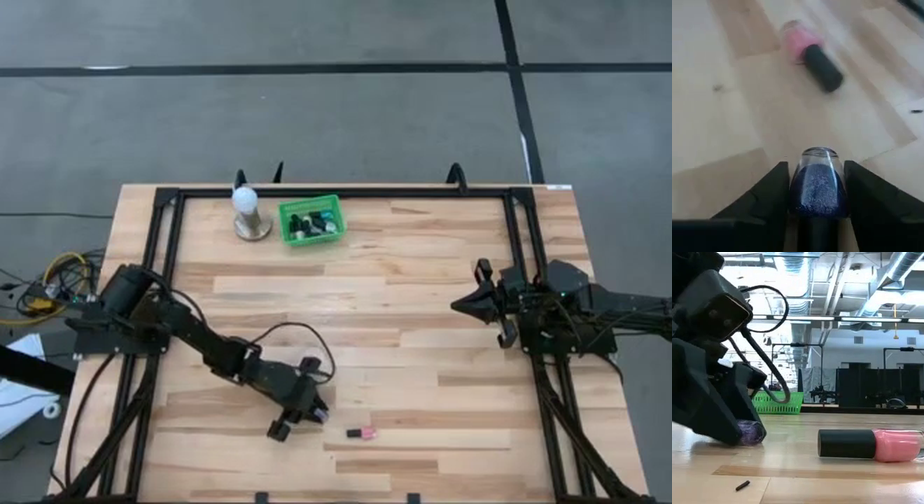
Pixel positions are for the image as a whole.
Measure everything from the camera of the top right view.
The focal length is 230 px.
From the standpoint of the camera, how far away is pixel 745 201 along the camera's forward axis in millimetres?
67

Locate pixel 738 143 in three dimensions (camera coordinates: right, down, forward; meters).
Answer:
(-0.029, 0.009, 0.112)

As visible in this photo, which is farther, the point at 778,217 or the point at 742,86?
the point at 742,86

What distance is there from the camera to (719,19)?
6.48 inches

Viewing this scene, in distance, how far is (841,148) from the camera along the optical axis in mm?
117

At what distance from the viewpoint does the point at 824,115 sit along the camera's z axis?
5.03 inches

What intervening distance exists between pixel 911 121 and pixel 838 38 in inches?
3.14

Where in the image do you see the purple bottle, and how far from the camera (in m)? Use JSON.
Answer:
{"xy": [817, 188], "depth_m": 0.080}

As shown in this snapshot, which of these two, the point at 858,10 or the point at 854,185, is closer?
the point at 854,185

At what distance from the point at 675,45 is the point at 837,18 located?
0.12 metres

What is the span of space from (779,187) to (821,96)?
7.3 centimetres

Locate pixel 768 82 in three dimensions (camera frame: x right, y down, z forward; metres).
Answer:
(-0.018, -0.026, 0.136)

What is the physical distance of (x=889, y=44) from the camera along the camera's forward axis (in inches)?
6.61

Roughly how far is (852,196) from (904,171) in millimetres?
40

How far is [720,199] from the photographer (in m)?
0.10

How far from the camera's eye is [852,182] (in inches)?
3.46

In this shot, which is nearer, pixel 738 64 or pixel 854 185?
pixel 854 185

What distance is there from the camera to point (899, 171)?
0.366 ft
